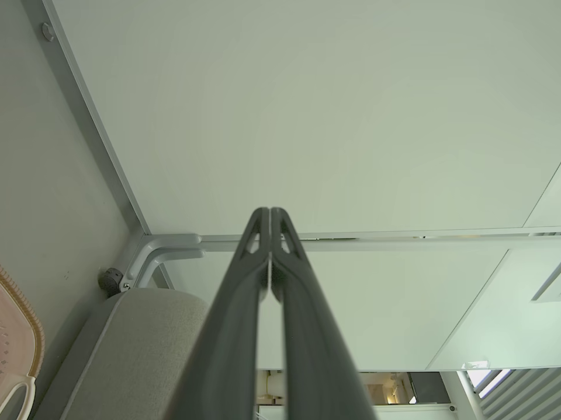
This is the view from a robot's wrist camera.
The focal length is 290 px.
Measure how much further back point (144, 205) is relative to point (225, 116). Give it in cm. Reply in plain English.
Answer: 16 cm, approximately.
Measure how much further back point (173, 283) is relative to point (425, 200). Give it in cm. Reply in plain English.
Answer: 23 cm, approximately.
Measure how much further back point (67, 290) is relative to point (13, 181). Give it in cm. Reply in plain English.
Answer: 13 cm, approximately.
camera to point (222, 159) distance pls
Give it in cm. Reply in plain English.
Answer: Point (222, 159) sits about 70 cm away.
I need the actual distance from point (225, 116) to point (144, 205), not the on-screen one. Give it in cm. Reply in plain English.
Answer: Estimated: 37 cm.
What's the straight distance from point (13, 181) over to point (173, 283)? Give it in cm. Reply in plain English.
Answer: Around 64 cm, point to point.
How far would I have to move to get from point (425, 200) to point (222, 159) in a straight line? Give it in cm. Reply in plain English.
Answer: 55 cm or so.
